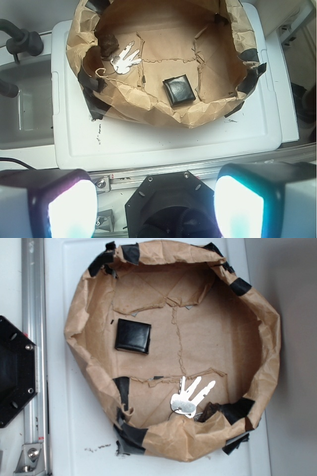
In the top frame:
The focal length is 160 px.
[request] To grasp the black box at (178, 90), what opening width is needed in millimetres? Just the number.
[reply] 42
